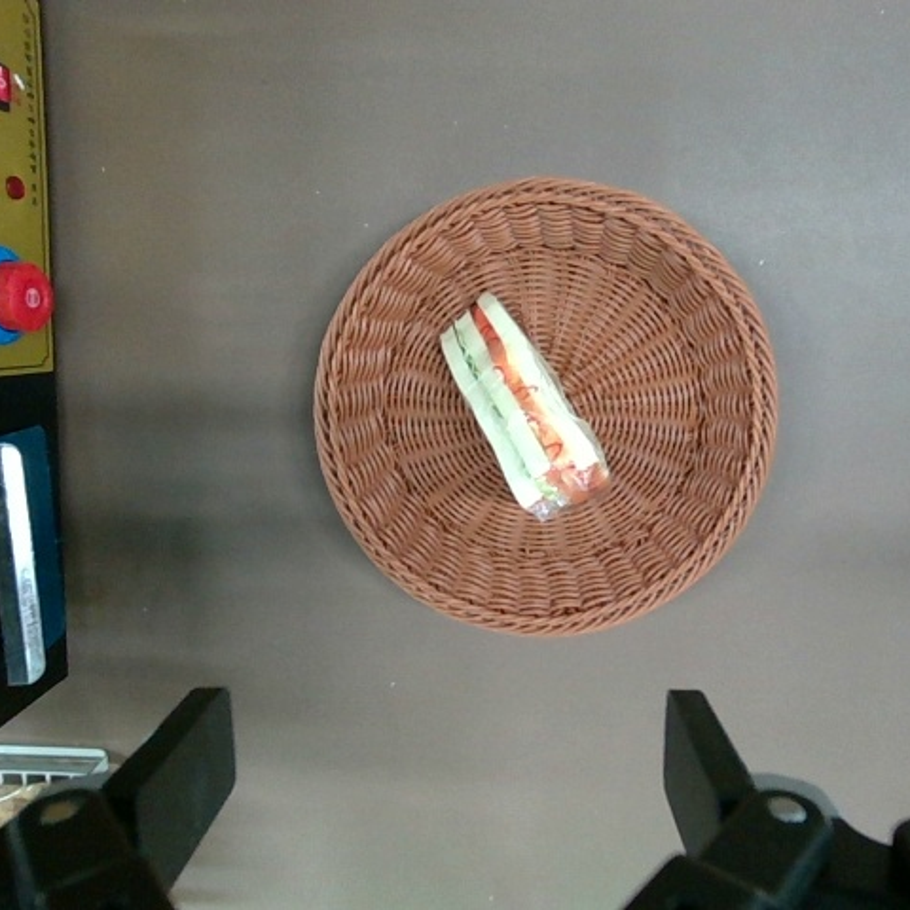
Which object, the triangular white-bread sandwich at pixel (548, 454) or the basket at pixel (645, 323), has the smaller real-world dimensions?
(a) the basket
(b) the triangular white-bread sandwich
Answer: (b) the triangular white-bread sandwich
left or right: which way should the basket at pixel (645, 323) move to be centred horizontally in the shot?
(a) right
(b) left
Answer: (b) left
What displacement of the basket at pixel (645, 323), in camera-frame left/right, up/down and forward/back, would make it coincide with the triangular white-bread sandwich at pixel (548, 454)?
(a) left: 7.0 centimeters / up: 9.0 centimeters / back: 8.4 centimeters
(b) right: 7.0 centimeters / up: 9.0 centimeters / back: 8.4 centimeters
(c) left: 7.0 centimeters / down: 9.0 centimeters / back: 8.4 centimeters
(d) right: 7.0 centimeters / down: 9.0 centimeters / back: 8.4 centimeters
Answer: (c) left: 7.0 centimeters / down: 9.0 centimeters / back: 8.4 centimeters
